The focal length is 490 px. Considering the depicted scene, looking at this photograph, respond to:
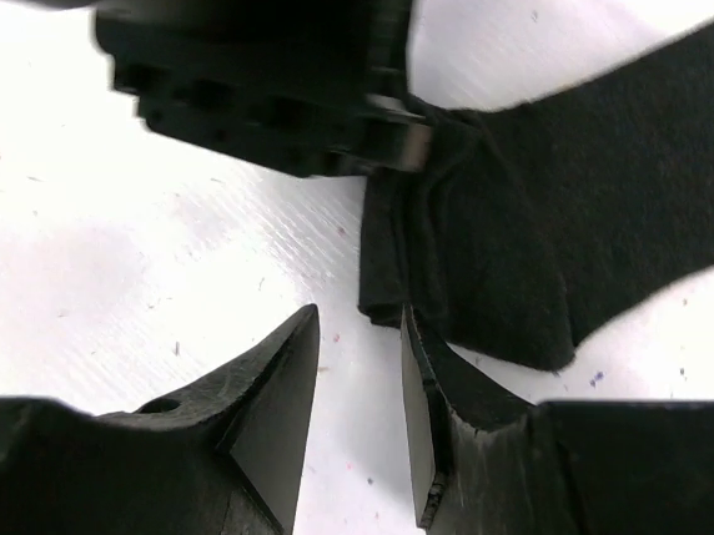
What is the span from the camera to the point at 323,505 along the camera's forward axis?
19.6 cm

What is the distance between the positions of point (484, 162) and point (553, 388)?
9.2cm

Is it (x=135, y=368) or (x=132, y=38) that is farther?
(x=135, y=368)

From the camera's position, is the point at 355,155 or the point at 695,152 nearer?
the point at 355,155

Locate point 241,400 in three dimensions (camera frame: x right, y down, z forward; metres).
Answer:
(-0.019, 0.022, 0.081)

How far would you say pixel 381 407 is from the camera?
0.638 ft

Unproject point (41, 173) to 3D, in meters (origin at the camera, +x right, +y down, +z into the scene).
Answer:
(-0.132, -0.039, 0.208)

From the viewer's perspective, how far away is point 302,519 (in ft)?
0.643

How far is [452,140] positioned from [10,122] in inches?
7.26

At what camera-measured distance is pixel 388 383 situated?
194mm

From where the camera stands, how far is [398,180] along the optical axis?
18.0 centimetres

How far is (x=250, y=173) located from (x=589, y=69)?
0.469ft

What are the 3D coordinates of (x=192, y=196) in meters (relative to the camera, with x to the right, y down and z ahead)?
(-0.067, -0.029, 0.202)

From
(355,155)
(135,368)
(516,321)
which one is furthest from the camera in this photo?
(135,368)

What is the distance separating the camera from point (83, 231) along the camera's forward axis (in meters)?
0.206

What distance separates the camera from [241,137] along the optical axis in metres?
0.107

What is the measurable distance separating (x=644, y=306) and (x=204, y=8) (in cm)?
18.4

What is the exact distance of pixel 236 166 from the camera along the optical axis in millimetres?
201

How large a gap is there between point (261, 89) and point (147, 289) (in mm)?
133

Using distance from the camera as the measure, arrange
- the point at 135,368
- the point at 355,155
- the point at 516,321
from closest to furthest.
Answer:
the point at 355,155, the point at 516,321, the point at 135,368

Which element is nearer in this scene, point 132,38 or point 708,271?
point 132,38

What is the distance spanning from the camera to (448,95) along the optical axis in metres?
0.195
